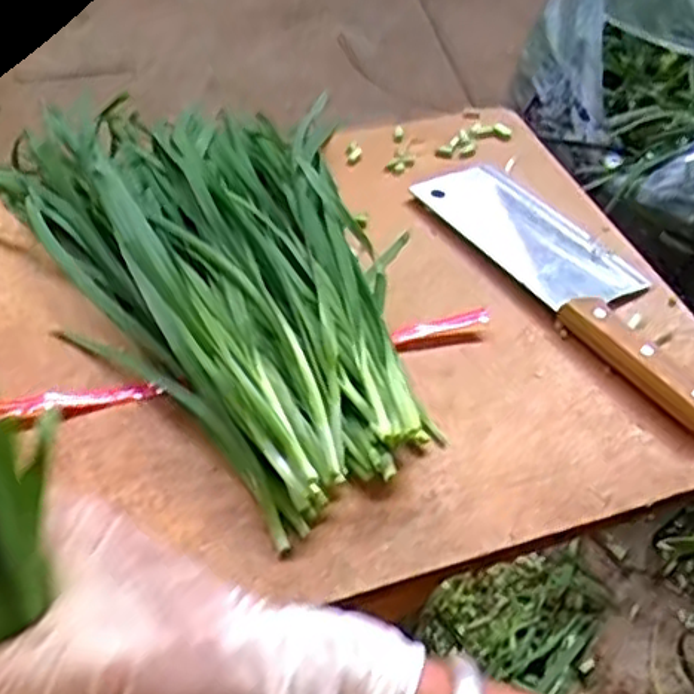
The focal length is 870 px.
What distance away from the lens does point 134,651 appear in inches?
9.09

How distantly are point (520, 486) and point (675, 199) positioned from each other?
498mm

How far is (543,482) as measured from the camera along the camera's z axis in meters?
0.495

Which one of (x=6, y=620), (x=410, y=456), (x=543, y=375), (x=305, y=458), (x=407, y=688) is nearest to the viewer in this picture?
(x=6, y=620)

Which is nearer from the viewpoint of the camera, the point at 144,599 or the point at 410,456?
the point at 144,599

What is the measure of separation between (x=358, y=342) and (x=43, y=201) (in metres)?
0.274

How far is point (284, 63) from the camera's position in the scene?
1696mm

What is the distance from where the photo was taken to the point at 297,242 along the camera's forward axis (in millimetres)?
587

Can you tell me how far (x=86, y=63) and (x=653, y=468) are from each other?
55.77 inches

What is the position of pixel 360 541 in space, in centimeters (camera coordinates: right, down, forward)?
(0.7, 10.2, 45.7)

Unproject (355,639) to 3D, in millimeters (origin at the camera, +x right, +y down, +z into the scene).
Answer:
(3, 88, 262)

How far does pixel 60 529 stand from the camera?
25.5 cm

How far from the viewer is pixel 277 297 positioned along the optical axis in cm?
53.8

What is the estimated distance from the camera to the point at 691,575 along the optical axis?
0.914 m

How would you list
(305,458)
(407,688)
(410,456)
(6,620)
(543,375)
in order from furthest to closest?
(543,375)
(410,456)
(305,458)
(407,688)
(6,620)

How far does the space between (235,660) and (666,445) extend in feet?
1.168

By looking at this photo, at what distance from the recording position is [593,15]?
99.9 centimetres

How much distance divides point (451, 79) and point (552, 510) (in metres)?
1.413

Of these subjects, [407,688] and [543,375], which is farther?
[543,375]

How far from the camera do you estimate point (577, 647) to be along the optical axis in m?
0.834

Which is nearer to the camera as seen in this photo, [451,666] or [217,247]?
[451,666]

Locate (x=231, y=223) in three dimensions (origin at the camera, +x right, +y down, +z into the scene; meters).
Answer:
(-0.079, -0.084, 0.592)

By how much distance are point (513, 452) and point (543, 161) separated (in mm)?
316
